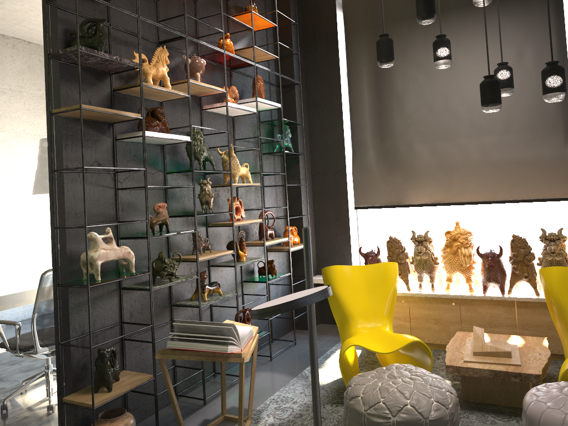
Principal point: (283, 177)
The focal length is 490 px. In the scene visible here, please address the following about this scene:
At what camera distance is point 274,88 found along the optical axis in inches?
215

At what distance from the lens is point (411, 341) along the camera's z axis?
344cm

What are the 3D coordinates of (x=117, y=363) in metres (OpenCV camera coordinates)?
(-1.02, 1.14, 3.01)

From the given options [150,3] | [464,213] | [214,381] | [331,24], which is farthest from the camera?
[331,24]

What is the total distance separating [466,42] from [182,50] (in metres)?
2.85

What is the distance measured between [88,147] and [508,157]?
3.80m

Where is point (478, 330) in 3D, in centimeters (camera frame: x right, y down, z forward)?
(143, 113, 362)

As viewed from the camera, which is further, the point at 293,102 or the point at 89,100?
the point at 293,102

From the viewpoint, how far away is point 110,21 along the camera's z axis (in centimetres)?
337

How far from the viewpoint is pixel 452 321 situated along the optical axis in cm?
442

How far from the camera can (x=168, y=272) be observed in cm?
330

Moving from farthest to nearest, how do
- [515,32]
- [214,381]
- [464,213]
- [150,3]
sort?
[464,213]
[515,32]
[214,381]
[150,3]

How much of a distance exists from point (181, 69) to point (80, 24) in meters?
1.08

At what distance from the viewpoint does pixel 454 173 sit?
197 inches

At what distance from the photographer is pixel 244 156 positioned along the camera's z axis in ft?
15.8

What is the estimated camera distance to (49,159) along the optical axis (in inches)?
117

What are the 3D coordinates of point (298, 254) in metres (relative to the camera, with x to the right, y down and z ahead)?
(0.16, 0.86, 5.49)

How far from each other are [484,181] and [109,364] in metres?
3.76

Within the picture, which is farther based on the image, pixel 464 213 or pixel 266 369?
pixel 464 213

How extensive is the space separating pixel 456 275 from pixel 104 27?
3.72 meters

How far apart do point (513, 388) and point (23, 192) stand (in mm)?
3325

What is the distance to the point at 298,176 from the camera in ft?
18.0
